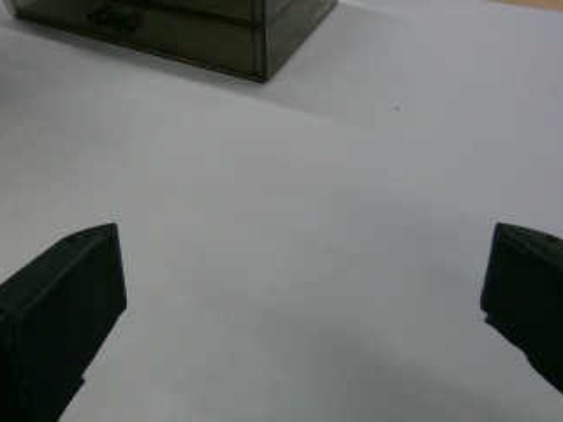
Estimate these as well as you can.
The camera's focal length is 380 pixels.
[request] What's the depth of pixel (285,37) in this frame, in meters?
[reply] approximately 0.24 metres
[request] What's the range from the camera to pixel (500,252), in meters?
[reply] approximately 0.09 metres
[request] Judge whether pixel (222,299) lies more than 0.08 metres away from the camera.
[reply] yes
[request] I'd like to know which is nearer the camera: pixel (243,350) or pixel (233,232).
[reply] pixel (243,350)
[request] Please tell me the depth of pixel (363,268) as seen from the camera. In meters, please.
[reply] approximately 0.16 metres
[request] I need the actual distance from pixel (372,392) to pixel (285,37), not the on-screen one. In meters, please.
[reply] approximately 0.21 metres
